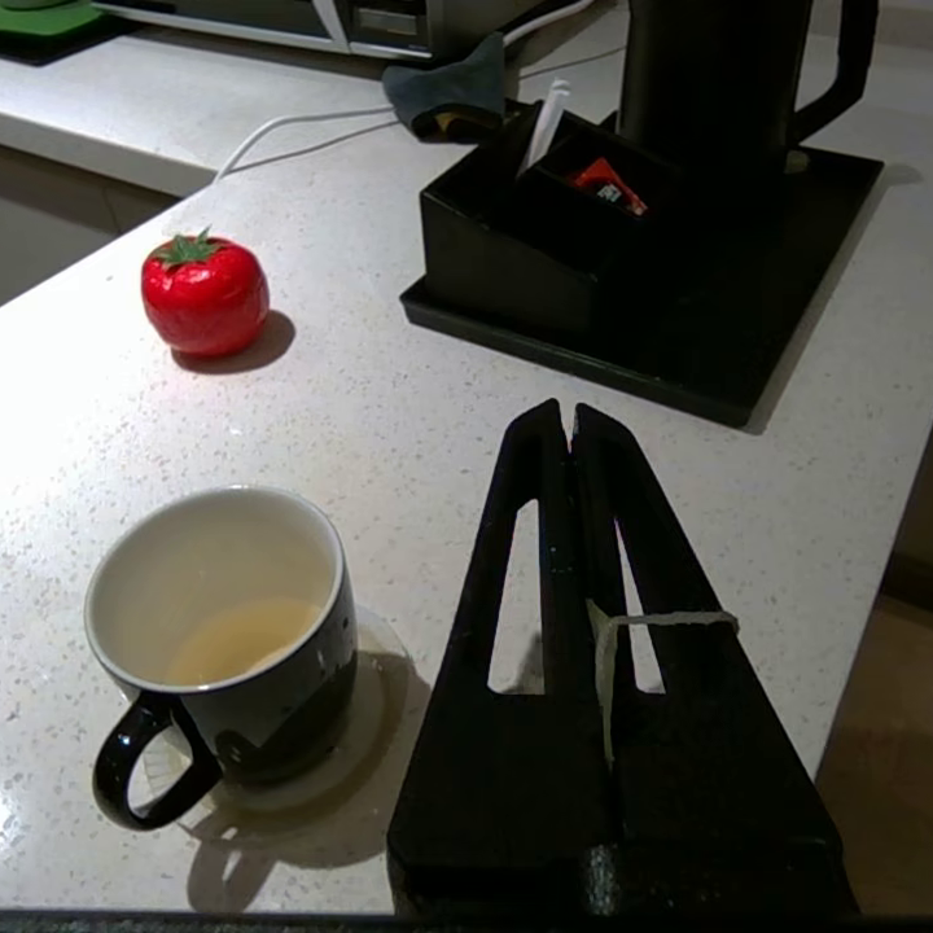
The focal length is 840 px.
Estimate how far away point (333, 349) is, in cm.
54.6
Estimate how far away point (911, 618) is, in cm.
130.4
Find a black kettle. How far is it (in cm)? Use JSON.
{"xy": [715, 49], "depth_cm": 55.7}
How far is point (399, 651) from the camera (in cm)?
38.0
